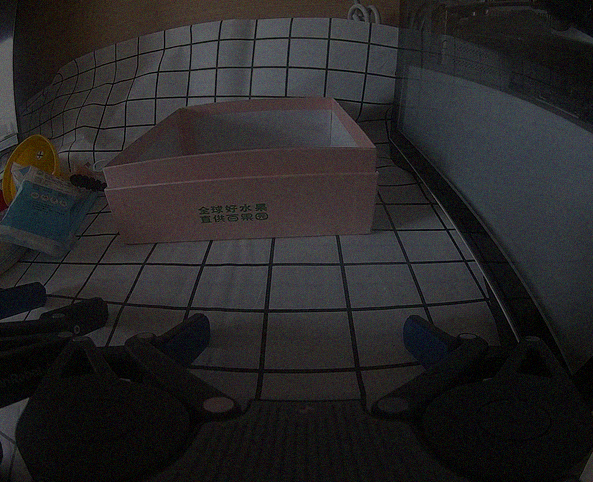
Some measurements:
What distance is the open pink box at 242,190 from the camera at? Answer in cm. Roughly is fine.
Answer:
19
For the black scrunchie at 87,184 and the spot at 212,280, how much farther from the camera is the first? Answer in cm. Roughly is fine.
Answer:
7
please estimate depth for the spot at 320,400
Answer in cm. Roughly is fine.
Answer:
12
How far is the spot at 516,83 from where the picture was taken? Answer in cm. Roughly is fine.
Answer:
12
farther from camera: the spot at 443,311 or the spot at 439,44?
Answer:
spot at 439,44
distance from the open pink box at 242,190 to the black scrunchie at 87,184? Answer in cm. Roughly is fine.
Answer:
21
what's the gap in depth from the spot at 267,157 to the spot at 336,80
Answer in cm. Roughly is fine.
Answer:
14
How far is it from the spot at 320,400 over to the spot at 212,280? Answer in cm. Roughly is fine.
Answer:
10
